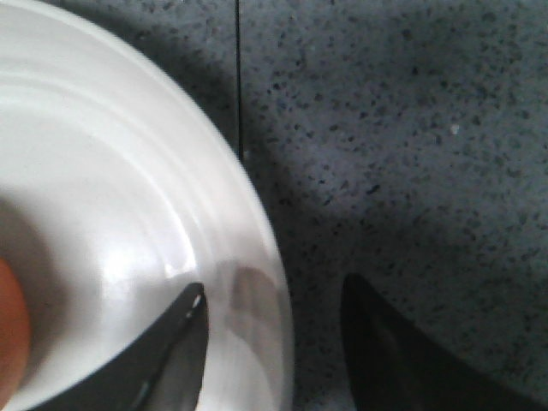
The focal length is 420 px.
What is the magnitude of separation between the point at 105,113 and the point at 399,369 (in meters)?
0.113

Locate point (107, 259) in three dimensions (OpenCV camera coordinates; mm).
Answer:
(-55, 21, 142)

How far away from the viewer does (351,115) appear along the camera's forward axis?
0.135m

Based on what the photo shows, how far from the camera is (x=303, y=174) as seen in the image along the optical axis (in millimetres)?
136

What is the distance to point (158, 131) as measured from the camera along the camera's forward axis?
12.8 cm

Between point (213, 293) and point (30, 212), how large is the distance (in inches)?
2.71

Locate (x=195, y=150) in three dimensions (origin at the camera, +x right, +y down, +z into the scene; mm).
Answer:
(-22, -13, 121)

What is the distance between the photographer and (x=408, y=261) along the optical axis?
134 mm

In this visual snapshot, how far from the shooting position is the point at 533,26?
0.426 feet

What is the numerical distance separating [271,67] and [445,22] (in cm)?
5.6

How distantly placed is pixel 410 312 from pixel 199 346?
7.0 centimetres

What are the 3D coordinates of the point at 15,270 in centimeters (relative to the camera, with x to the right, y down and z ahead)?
(-8.6, 2.5, 14.2)

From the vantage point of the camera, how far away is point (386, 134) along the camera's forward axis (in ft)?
0.439

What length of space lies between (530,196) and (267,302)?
8.7cm

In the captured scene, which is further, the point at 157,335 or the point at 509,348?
the point at 509,348

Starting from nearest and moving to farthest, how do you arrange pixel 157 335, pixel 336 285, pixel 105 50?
pixel 157 335 < pixel 105 50 < pixel 336 285

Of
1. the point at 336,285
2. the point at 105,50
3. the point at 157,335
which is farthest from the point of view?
the point at 336,285

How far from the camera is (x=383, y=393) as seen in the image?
0.260ft

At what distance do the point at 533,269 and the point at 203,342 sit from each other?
10.3 centimetres

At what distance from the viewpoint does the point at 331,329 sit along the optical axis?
0.137 meters

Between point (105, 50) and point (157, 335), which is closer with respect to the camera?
point (157, 335)

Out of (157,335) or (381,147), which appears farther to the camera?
(381,147)

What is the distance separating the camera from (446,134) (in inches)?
5.22
